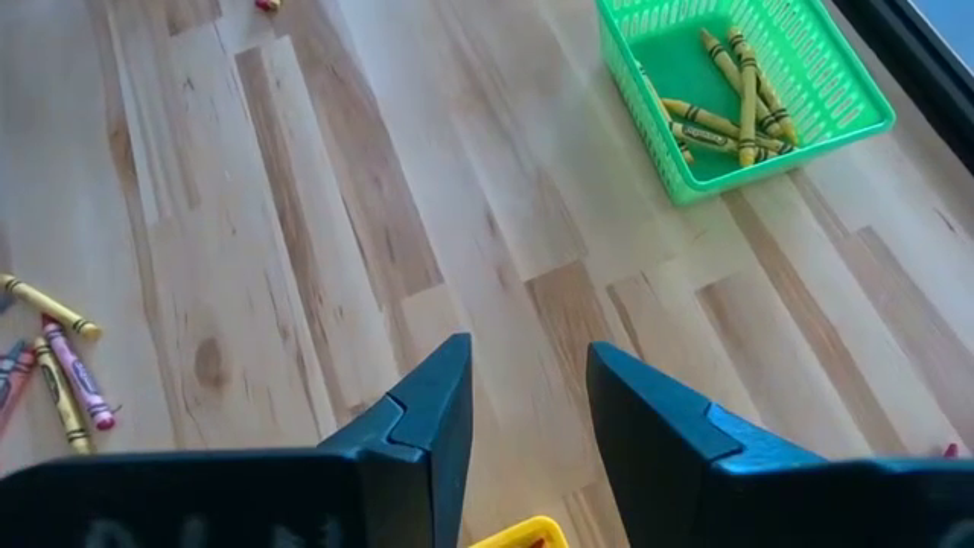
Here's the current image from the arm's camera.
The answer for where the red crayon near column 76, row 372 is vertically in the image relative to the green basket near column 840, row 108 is down.
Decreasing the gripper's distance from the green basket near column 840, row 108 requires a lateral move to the right.
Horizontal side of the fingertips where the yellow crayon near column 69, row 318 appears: left
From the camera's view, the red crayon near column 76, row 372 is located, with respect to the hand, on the left.
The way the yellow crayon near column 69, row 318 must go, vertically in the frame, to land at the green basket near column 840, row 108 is up.
